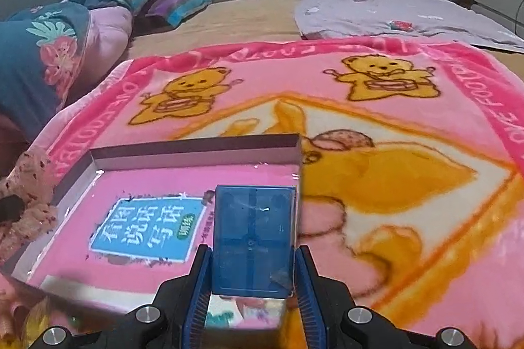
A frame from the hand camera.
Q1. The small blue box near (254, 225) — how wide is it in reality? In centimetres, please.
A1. 2.8 cm

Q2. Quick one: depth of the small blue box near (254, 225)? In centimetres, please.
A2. 10.9 cm

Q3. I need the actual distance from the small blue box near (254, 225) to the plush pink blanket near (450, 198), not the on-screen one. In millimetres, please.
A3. 262 mm

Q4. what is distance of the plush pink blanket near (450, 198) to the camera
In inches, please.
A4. 10.8 in

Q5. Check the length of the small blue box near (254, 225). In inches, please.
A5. 1.6 in

